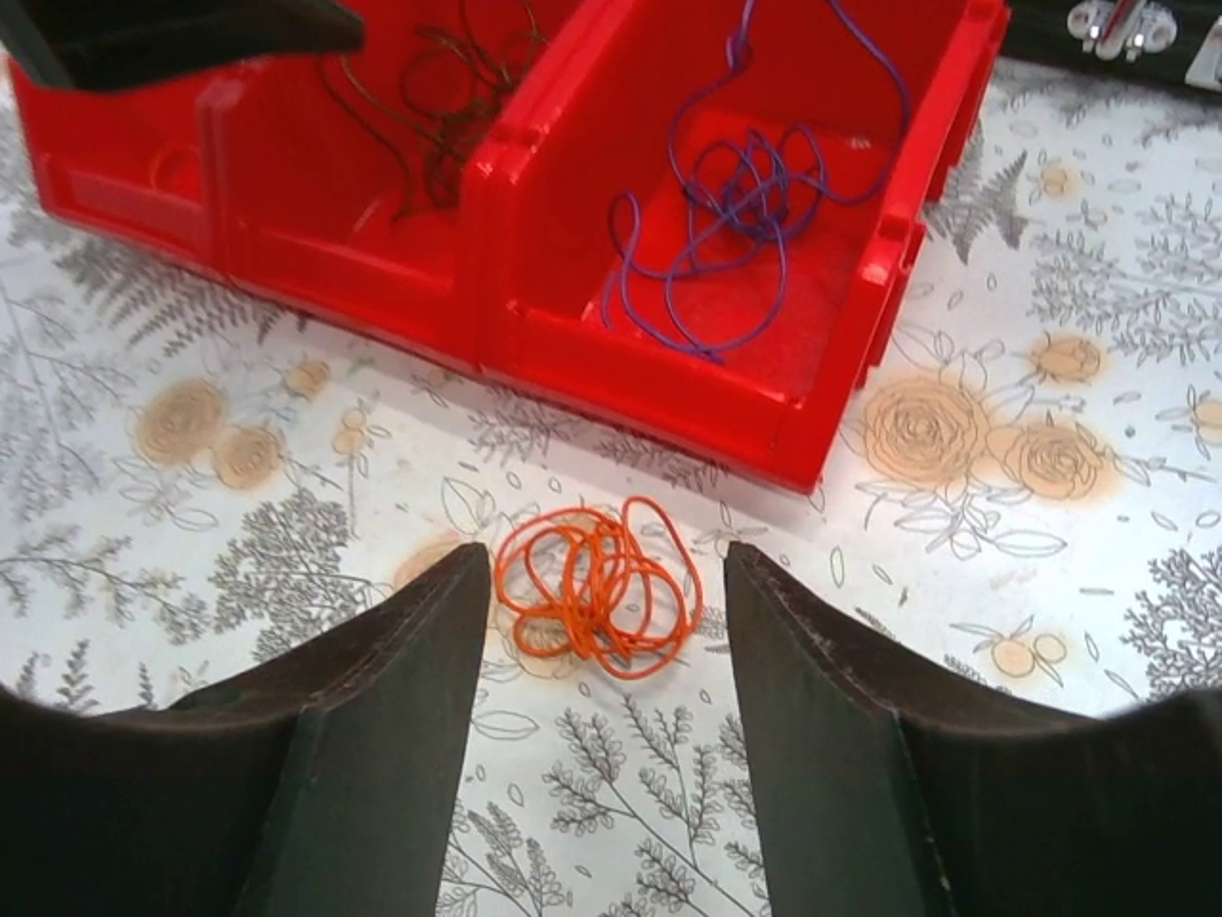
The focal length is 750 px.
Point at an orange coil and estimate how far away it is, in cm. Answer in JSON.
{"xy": [604, 558], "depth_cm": 24.9}
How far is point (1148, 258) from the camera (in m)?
0.265
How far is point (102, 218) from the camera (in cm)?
32.2
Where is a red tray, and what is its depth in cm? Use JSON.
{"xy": [235, 170], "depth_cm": 27.2}
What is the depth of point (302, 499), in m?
0.282
